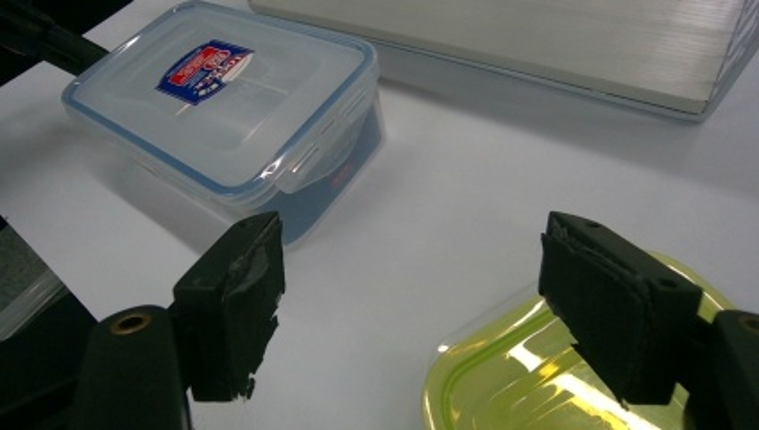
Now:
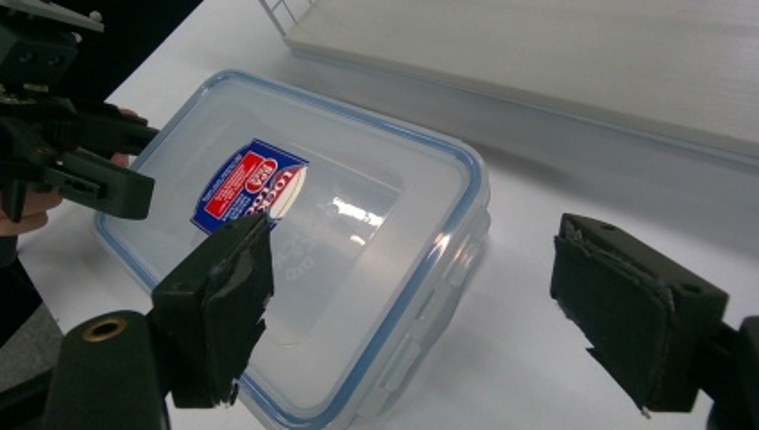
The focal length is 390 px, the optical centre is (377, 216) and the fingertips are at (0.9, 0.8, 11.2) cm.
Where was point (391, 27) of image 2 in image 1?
out of view
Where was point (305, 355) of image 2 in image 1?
[239, 157]
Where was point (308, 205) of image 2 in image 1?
[251, 74]
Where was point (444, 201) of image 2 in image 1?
[346, 70]
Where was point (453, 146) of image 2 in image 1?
[357, 42]
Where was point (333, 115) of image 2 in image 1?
[276, 25]
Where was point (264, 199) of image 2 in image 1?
[217, 72]
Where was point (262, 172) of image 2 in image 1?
[217, 58]
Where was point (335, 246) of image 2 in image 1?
[268, 95]
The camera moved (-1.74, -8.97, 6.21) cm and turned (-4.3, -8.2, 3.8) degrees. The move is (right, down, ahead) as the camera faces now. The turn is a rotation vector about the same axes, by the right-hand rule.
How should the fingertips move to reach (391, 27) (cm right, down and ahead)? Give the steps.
Same point in image 1: out of view, so can't triangulate
Estimated depth ≈ 28.7 cm
Right of the camera = (x - centre x) * depth / focal length = (391 - 377) * 28.7 / 390 = 1.0 cm
Down from the camera = (y - centre y) * depth / focal length = (27 - 216) * 28.7 / 390 = -13.9 cm
Offset = (right, down, depth) - fingertips = (1.0, -13.9, 28.7) - (0.9, 0.8, 11.2) = (0.1, -14.7, 17.5) cm
Between the fingers? no
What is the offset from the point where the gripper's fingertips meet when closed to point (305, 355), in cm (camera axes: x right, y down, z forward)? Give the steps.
Same point in image 1: (239, 157)
Lens distortion: small
With the camera's turn undone = (239, 157) rotated by (4.3, 8.2, -3.8) degrees = (293, 137)
Disparity in y = 137 - 355 = -218 px
Pixels from centre = 137 - 216 = -79 px
Depth = (focal length * move down - pixels from centre * move ahead) / disparity = (390 * (-8.97) - (-79) * 6.21) / (-218) = (-3498.3 - (-490.59)) / (-218) = -3007.71 / (-218) = 13.8 cm
Right of the camera = (x - centre x) * depth / focal length = (305 - 377) * 13.8 / 390 = -2.5 cm
Down from the camera = (y - centre y) * depth / focal length = (355 - 216) * 13.8 / 390 = 4.9 cm
Offset = (right, down, depth) - fingertips = (-2.5, 4.9, 13.8) - (0.9, 0.8, 11.2) = (-3.4, 4.1, 2.6) cm
Between the fingers? no
